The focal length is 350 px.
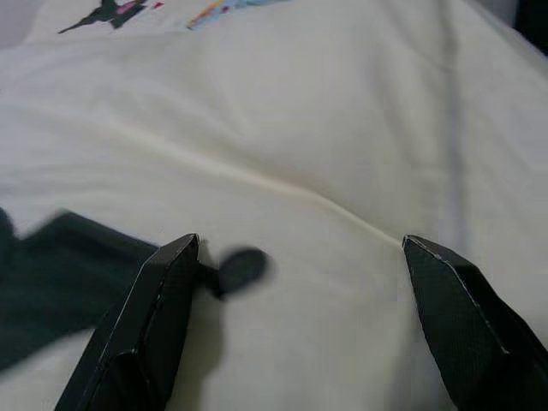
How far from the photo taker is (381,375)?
88 millimetres

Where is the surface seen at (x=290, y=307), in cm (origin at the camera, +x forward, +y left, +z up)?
(9.9, -0.5, -3.1)

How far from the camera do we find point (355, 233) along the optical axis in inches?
4.38

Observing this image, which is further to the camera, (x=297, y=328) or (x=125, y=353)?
(x=297, y=328)

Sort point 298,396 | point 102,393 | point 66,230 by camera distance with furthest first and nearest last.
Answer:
point 66,230
point 298,396
point 102,393

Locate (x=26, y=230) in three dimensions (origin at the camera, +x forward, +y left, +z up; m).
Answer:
(0.123, 0.088, -0.011)

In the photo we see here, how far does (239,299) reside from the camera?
4.08 inches

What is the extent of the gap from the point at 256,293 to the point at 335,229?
1.26 inches

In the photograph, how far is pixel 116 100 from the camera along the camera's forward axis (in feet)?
0.481

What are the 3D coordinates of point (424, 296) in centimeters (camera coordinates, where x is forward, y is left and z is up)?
(9.2, -4.0, -2.6)

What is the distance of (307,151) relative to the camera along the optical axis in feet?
0.408

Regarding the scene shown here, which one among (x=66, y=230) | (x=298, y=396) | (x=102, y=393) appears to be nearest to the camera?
(x=102, y=393)

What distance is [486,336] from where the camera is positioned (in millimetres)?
69

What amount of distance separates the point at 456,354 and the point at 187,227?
86 mm

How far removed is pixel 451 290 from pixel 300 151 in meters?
0.067

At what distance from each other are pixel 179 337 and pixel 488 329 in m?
0.068

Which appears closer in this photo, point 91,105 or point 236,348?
point 236,348

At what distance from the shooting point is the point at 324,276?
4.05 inches

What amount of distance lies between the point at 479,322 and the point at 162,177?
0.109 m

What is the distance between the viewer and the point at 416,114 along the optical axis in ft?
0.445

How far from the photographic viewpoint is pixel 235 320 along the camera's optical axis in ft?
0.324

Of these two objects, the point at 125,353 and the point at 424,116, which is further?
the point at 424,116
